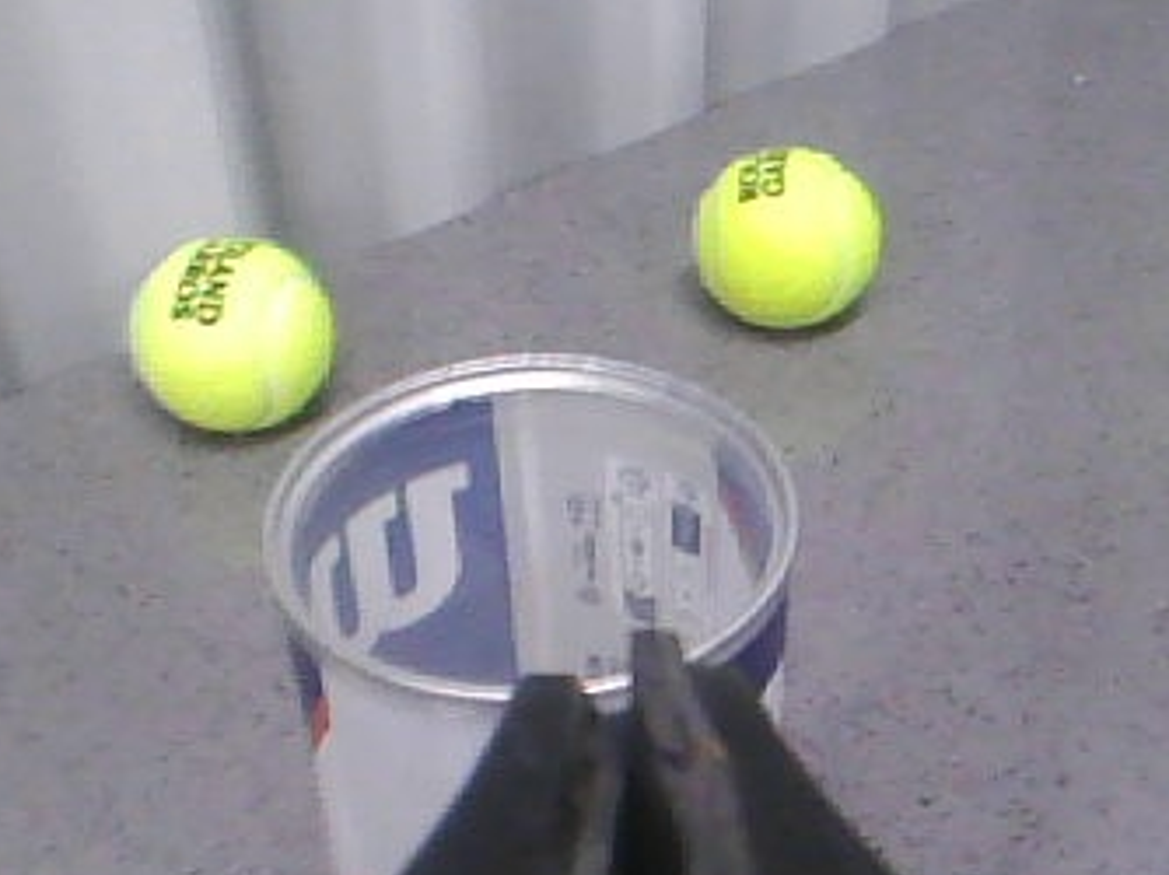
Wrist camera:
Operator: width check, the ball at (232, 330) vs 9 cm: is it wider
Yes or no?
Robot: no
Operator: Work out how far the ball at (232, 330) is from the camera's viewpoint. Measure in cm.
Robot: I'd say 55.9 cm.
